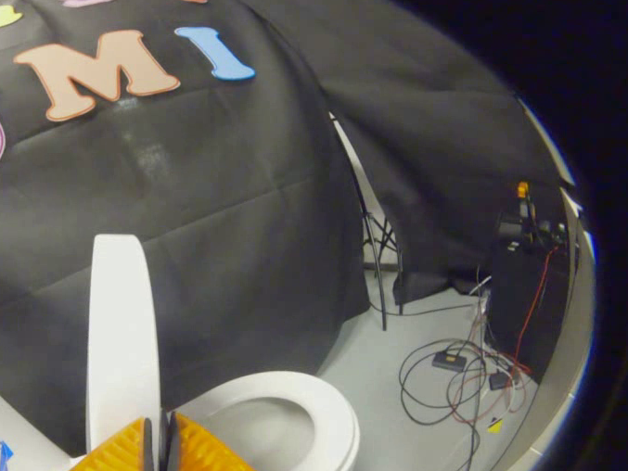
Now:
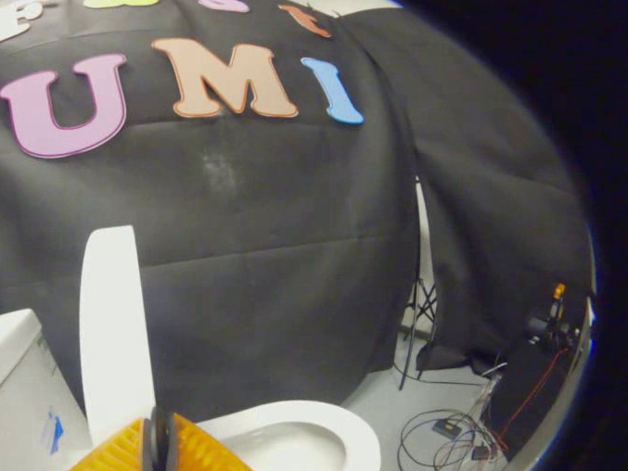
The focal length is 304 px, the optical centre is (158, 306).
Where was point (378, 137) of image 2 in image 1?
[274, 85]
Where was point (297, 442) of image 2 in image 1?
[271, 418]
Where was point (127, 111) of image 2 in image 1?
[5, 132]
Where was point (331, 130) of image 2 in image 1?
[221, 90]
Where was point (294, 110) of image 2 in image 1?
[175, 82]
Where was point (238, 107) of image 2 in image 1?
[114, 95]
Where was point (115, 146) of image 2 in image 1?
[4, 169]
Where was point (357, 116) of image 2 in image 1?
[247, 70]
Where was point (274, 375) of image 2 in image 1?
[238, 349]
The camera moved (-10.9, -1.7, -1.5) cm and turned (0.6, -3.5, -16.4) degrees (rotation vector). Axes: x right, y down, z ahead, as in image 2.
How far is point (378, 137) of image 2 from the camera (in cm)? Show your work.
Match in image 1: (274, 85)
Lens distortion: too large to triangulate
Depth by eye: about 62.1 cm
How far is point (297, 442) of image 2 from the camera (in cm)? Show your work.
Match in image 1: (271, 418)
Lens distortion: too large to triangulate
Depth by eye: about 43.6 cm
